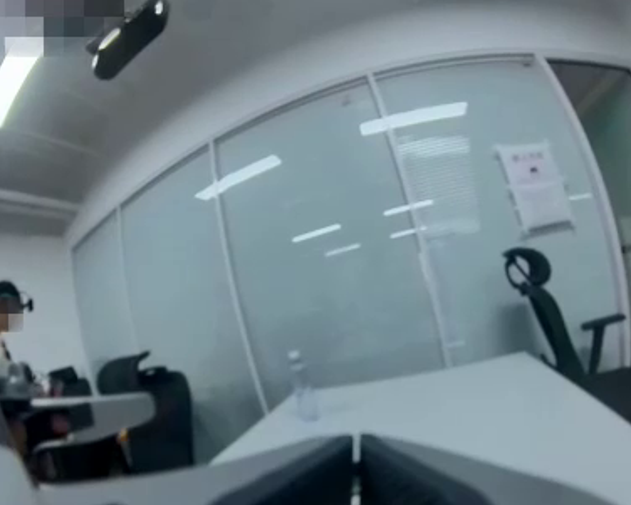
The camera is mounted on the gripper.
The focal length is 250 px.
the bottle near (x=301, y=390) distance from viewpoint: 0.703 m
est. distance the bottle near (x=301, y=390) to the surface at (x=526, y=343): 1.103 m
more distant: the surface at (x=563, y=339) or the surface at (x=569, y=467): The surface at (x=563, y=339)
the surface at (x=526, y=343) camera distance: 0.918 m
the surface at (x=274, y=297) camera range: 1.407 m
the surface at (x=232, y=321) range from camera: 1.487 m
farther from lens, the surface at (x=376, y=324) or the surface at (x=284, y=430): The surface at (x=376, y=324)
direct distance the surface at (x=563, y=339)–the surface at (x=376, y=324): 0.817 m
